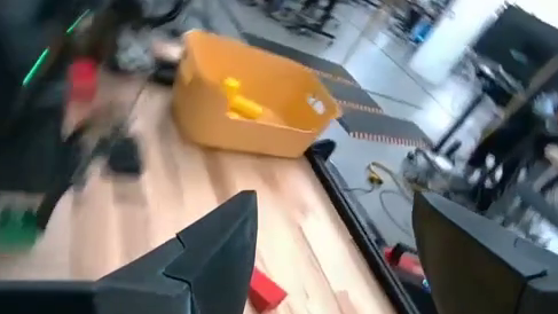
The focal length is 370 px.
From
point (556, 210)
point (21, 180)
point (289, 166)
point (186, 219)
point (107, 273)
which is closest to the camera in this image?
point (21, 180)

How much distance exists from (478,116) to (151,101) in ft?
12.03

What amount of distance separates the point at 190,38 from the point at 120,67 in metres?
0.14

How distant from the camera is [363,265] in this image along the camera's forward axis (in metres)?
0.58

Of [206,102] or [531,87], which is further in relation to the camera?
[531,87]

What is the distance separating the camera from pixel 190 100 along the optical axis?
0.57 meters

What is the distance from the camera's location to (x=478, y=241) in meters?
0.07

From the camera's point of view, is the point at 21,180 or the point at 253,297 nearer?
the point at 21,180

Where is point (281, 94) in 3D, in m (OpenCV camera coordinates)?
(0.006, -0.133, 0.789)

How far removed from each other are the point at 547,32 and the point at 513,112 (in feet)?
2.04

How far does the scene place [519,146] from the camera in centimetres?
290.0

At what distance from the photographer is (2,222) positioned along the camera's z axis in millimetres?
341

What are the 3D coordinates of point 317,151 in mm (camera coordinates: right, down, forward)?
(79, -11, 744)

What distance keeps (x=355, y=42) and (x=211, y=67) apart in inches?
219.83

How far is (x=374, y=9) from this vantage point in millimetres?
5627

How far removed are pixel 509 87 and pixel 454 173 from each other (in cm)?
93.5

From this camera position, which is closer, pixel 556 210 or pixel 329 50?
pixel 556 210

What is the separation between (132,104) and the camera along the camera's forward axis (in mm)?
603

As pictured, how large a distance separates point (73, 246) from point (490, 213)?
3336 millimetres

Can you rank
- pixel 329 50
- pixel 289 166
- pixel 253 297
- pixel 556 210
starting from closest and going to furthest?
pixel 253 297, pixel 289 166, pixel 556 210, pixel 329 50

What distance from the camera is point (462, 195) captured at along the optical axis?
11.104 feet

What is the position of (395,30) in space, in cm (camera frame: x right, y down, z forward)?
(184.2, -199.4, 570.4)

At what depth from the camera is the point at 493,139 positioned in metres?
3.01
